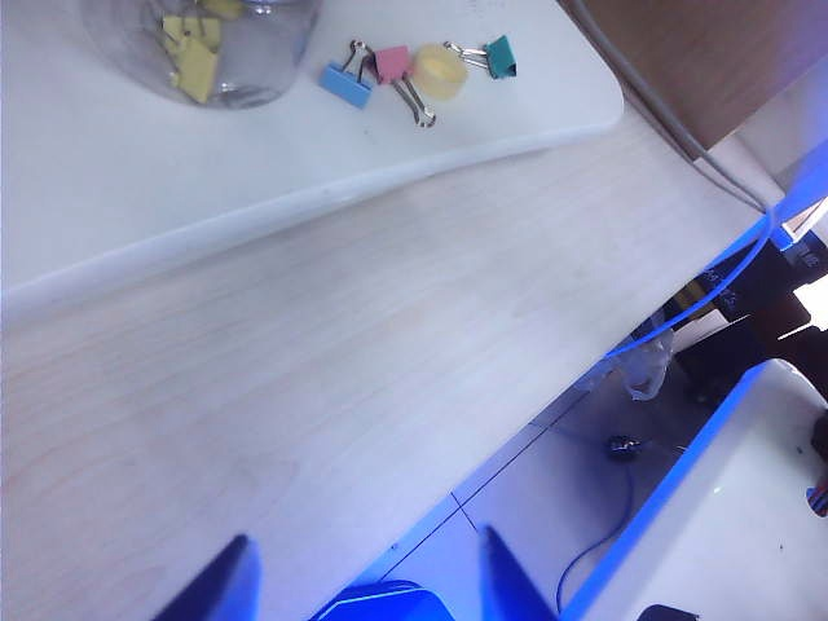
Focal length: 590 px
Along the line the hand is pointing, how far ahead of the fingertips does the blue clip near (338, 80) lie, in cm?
25.9
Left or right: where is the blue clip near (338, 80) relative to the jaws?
left
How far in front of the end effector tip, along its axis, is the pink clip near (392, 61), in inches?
11.5
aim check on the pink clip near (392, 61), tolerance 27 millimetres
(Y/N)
N
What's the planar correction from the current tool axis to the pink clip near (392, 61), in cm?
left: 1.2, up: 4.2
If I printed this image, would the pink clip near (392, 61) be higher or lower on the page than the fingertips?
higher
